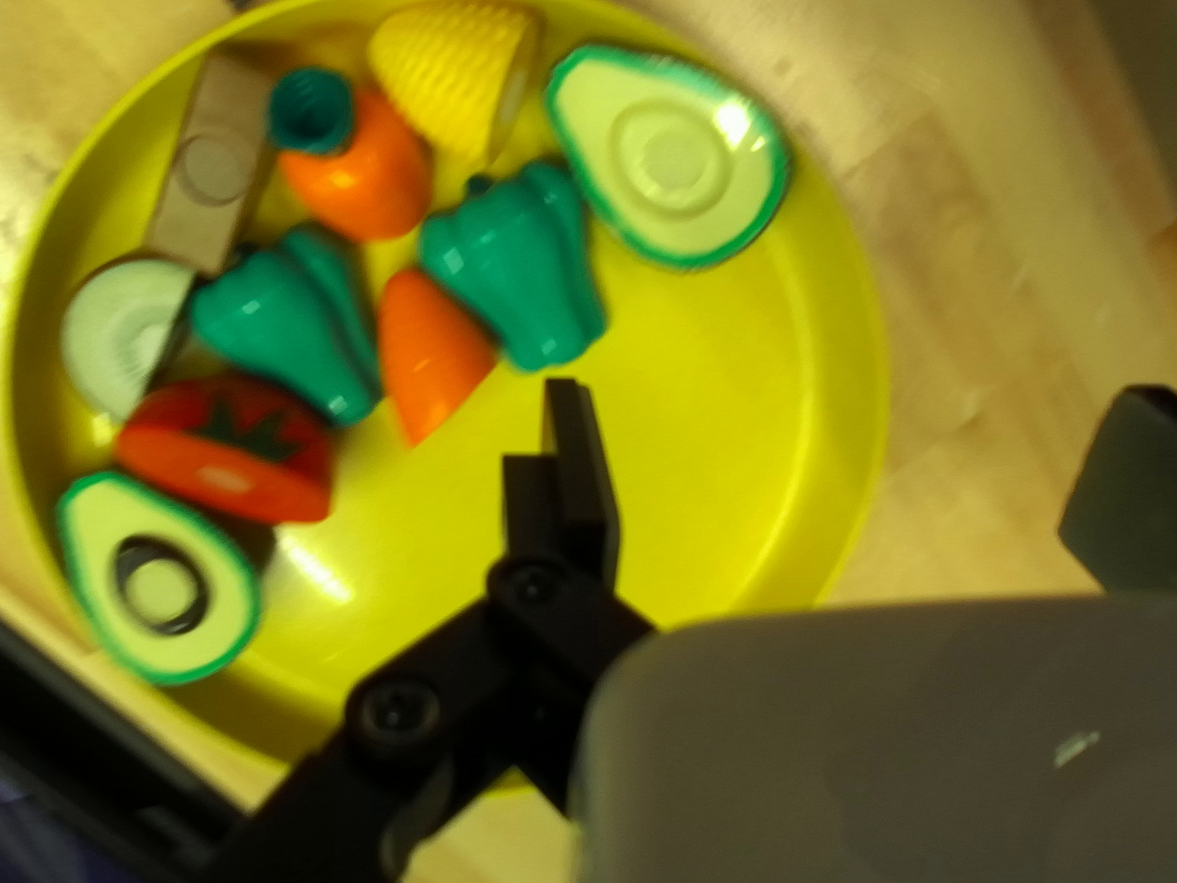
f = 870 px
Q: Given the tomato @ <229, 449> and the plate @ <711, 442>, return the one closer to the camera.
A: tomato
